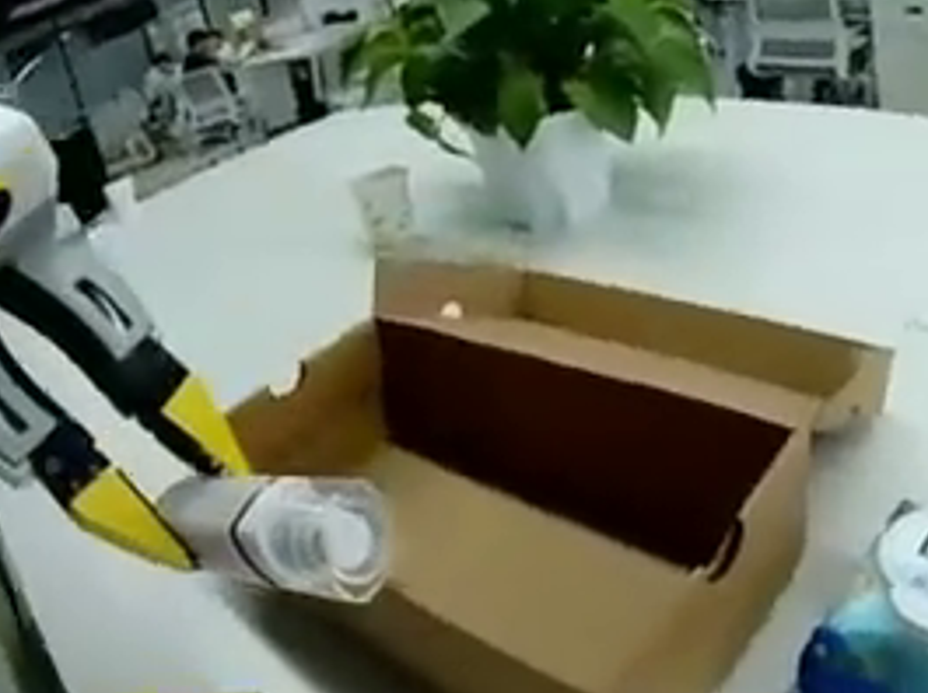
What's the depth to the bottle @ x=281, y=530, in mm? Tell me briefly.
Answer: The distance from the camera to the bottle @ x=281, y=530 is 193 mm.
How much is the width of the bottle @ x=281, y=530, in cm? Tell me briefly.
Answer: The breadth of the bottle @ x=281, y=530 is about 3.1 cm.
